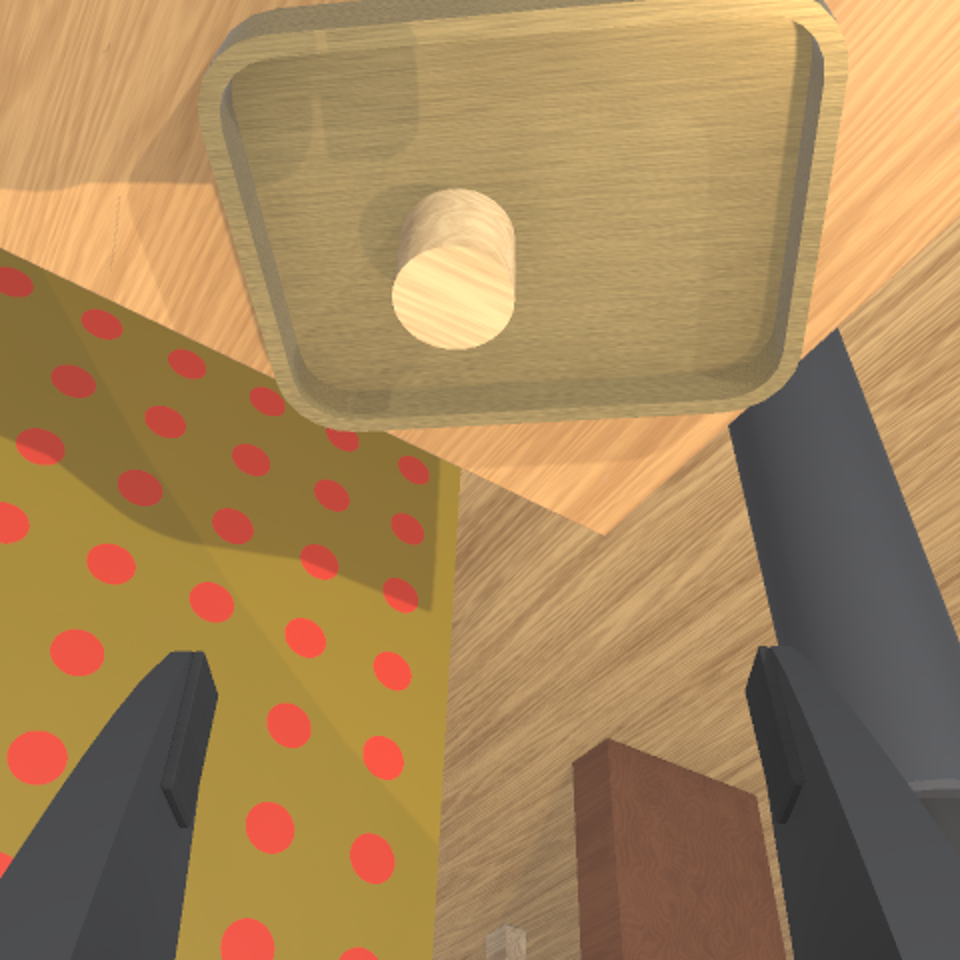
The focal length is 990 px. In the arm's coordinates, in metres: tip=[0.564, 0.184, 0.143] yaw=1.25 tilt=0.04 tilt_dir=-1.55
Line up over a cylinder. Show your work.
Cylinder: at (455, 271)
Spot straight below the gripper: (497, 146)
Gap right in the picture ≈ -0.010 m
Gap up in the picture ≈ -0.019 m
Picture right, in the arm's axes = (cos(yaw), sin(yaw)) = (cos(1.25), sin(1.25)) = (0.315, 0.949)
Picture up, in the arm's axes = (-sin(yaw), cos(yaw)) = (-0.949, 0.315)
Move = gap right × picture right + gap up × picture up = -0.010 × (0.315, 0.949) + (-0.019) × (-0.949, 0.315) = (0.015, -0.015) m
Goal = tip + move = (0.564, 0.184) + (0.015, -0.015) = (0.579, 0.169) m
Length of the move = √(0.015² + (-0.015)²) = 0.021 m
Already lined up (within 0.02 m)? 0.021 ≥ 0.02, so no
